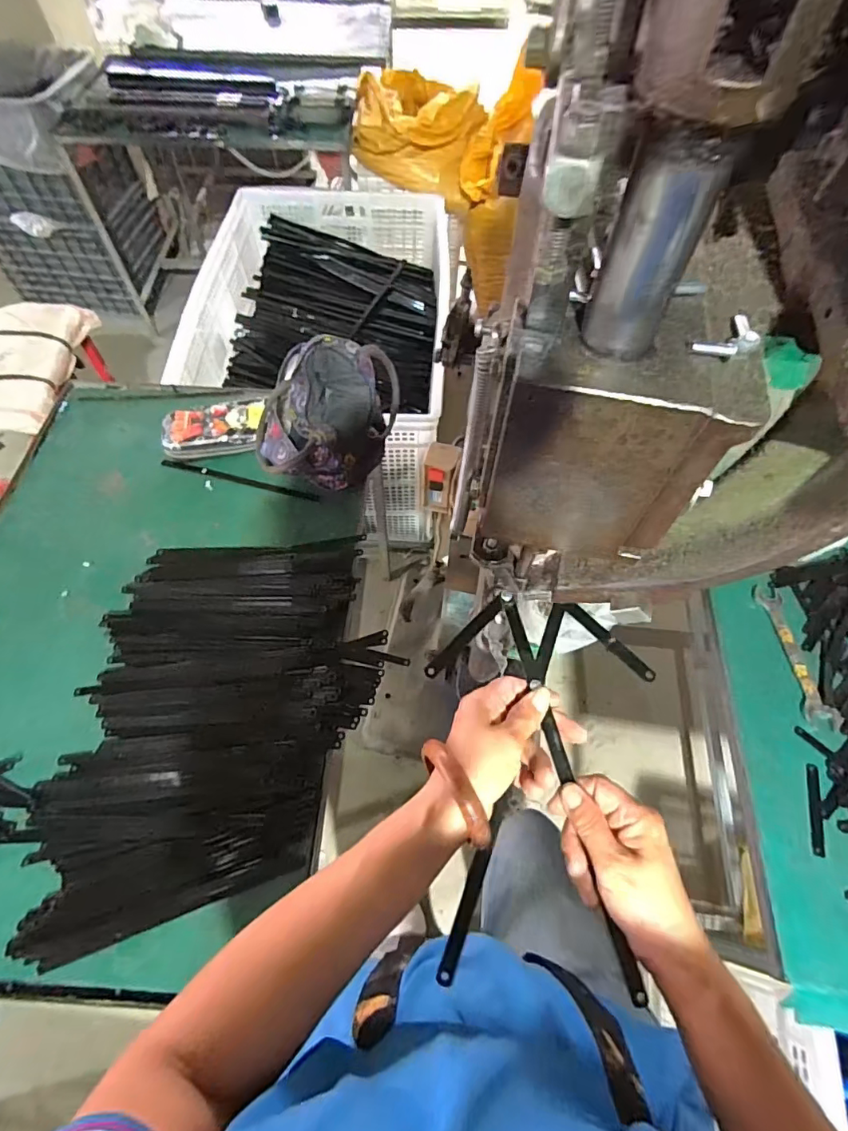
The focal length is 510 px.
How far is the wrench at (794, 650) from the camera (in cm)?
69.3
